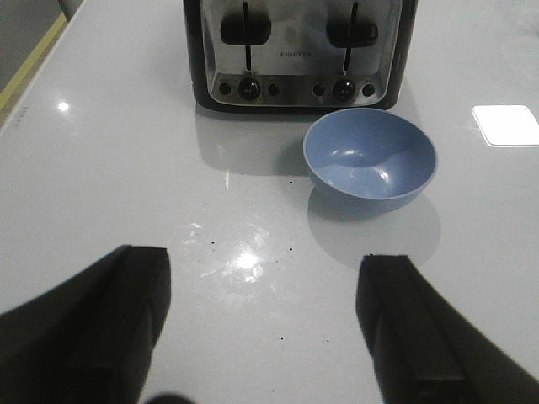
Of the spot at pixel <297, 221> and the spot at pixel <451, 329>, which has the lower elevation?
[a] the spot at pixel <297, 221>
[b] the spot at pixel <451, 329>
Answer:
[a]
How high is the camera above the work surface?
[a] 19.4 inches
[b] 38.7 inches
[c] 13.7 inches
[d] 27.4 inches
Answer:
[c]
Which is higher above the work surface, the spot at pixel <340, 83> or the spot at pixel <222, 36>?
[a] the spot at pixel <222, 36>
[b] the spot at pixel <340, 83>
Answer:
[a]
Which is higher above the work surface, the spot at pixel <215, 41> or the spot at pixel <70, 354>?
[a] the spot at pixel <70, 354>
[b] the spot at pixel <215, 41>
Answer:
[a]
